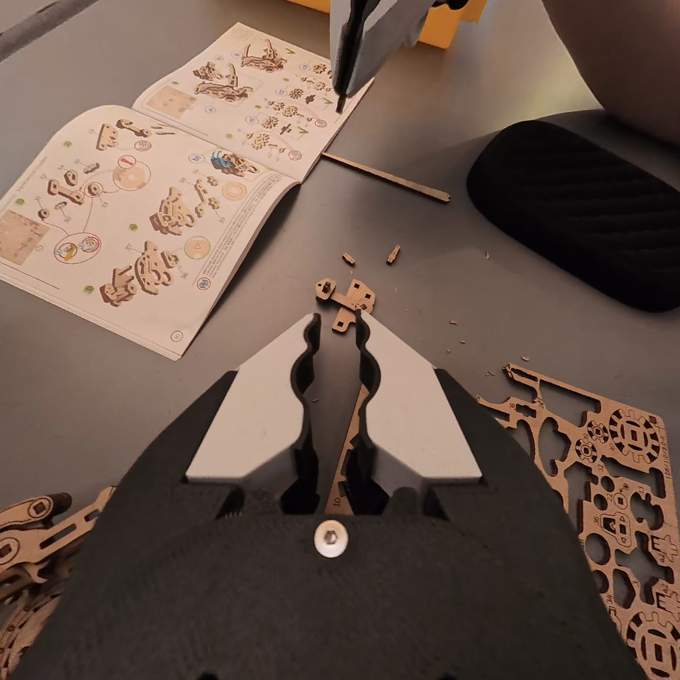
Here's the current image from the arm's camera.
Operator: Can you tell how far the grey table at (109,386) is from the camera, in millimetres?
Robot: 145 mm
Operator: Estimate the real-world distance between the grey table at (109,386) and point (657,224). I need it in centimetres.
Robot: 37.6 cm
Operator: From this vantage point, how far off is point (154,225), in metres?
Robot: 0.171 m
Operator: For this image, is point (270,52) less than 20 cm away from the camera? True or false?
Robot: false
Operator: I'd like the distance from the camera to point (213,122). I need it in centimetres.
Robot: 21.7 cm
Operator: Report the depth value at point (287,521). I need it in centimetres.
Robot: 5.2 cm
